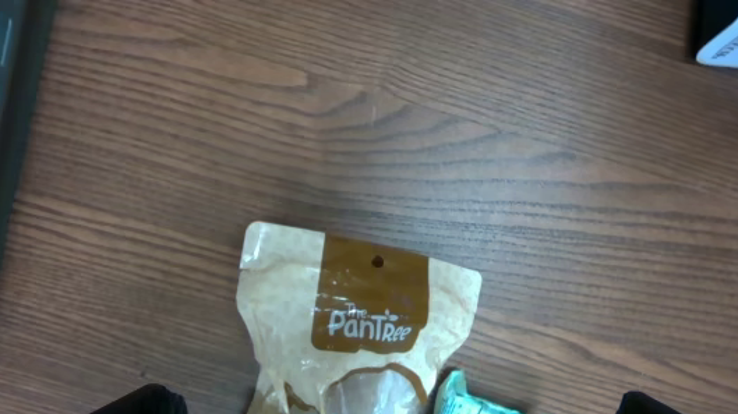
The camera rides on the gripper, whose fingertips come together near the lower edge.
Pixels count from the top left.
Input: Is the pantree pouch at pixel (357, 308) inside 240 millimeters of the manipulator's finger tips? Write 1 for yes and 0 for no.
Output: 1
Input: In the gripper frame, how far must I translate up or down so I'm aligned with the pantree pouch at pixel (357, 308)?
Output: 68 millimeters down
